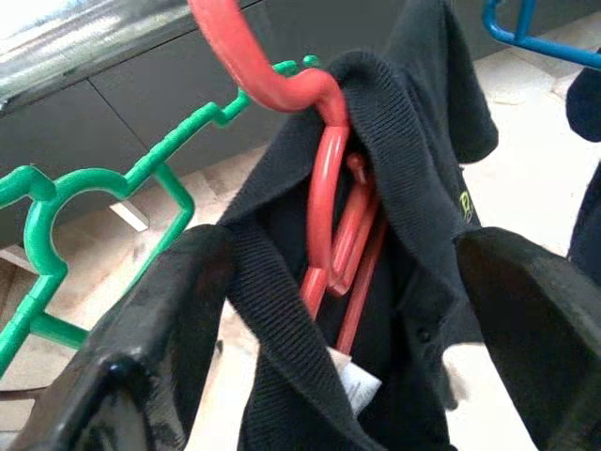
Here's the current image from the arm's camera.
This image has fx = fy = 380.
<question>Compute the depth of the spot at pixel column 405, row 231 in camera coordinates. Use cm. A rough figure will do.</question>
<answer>12cm.</answer>
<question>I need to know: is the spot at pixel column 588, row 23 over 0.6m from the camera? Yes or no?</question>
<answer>Yes.</answer>
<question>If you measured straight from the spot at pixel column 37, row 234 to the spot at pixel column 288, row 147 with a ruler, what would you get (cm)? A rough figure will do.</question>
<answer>8cm.</answer>
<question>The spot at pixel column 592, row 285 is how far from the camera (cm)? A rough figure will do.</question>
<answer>7cm.</answer>
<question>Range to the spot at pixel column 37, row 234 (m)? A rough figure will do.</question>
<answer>0.11m.</answer>
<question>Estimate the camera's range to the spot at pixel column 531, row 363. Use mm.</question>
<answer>72mm.</answer>
